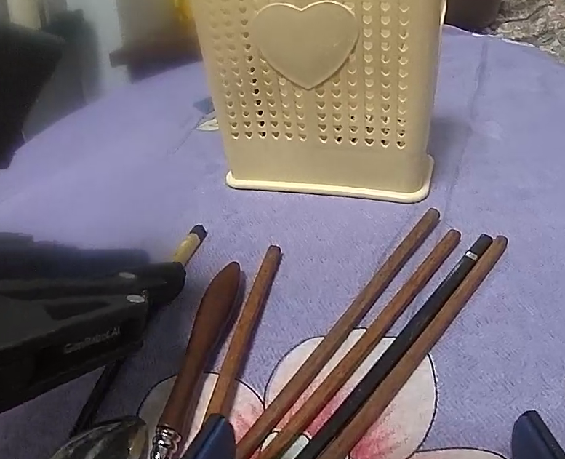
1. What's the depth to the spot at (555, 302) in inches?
That's 7.1 in.
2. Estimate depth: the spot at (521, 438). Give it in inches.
The spot at (521, 438) sits about 3.5 in away.
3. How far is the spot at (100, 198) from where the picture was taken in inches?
12.6 in or so.
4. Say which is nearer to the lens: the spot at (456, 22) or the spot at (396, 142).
The spot at (396, 142) is in front.
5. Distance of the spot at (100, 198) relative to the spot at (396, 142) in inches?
roughly 8.5 in
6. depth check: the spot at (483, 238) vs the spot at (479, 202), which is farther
The spot at (479, 202) is deeper.
